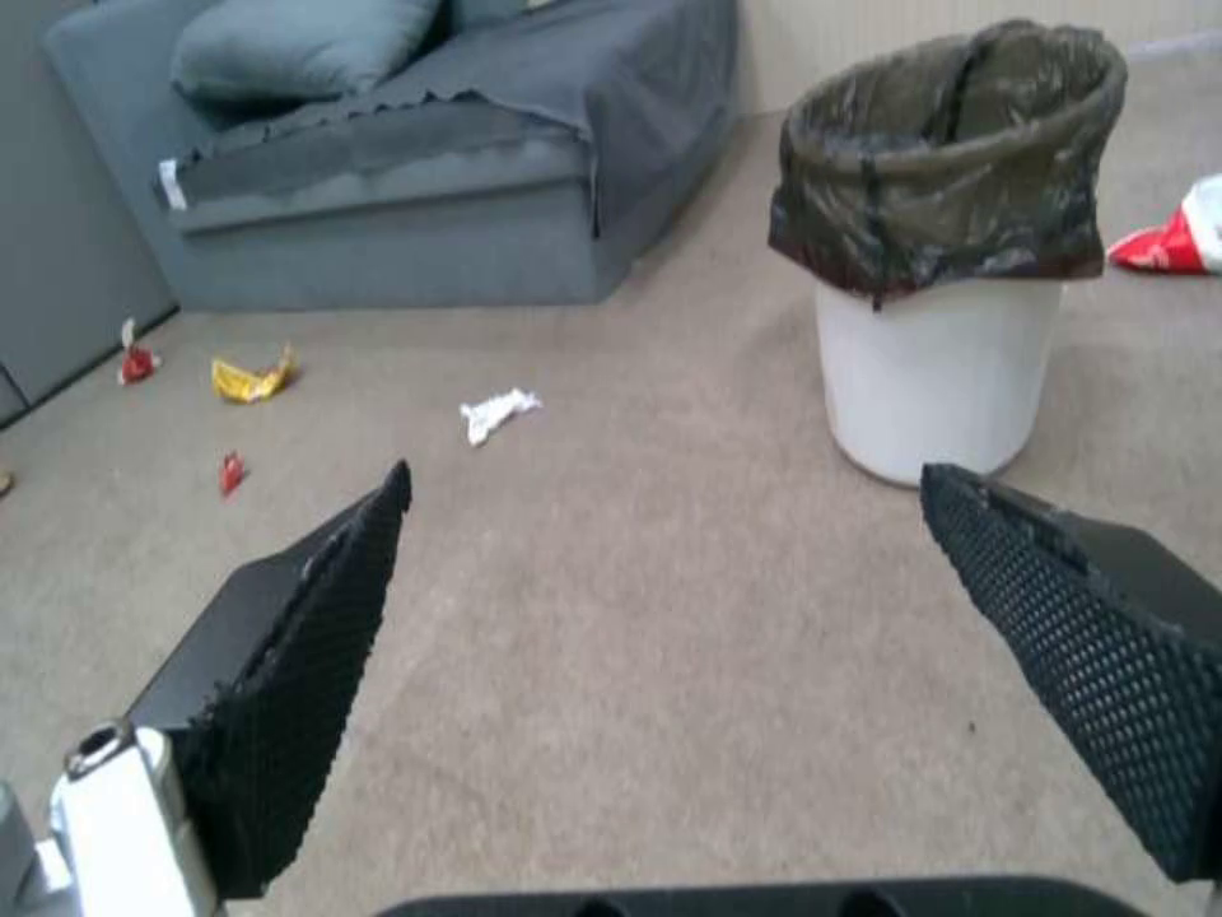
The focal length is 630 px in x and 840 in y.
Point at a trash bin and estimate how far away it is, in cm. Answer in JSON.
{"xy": [941, 307], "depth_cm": 51.9}
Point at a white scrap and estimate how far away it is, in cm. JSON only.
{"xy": [498, 414], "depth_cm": 91.1}
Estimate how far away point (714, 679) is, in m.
0.531
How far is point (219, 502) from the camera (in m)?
0.986
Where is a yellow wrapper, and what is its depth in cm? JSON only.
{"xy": [250, 380], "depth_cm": 124.5}
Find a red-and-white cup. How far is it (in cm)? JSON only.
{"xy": [135, 363], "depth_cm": 150.6}
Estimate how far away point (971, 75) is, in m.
0.615
